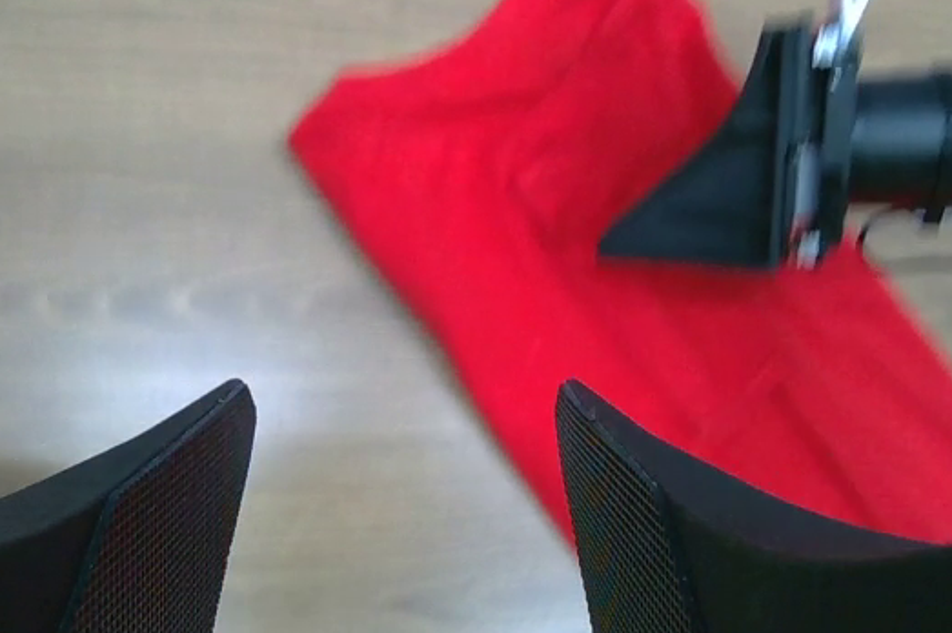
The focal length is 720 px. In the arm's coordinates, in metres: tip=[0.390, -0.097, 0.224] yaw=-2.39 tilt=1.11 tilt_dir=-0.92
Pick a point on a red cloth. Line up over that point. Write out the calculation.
Red cloth: at (476, 164)
Spot straight below the gripper: (333, 441)
Gap right in the image ≈ 0.069 m
Gap up in the image ≈ 0.145 m
Image right, in the arm's axes = (cos(yaw), sin(yaw)) = (cos(-2.39), sin(-2.39)) = (-0.731, -0.683)
Image up, in the arm's axes = (-sin(yaw), cos(yaw)) = (0.683, -0.731)
Move = gap right × image right + gap up × image up = 0.069 × (-0.731, -0.683) + 0.145 × (0.683, -0.731) = (0.049, -0.153) m
Goal = tip + move = (0.390, -0.097) + (0.049, -0.153) = (0.439, -0.250) m
Length of the move = √(0.049² + (-0.153)²) = 0.161 m
Lined up before moving (within 0.02 m)? 0.161 ≥ 0.02, so no
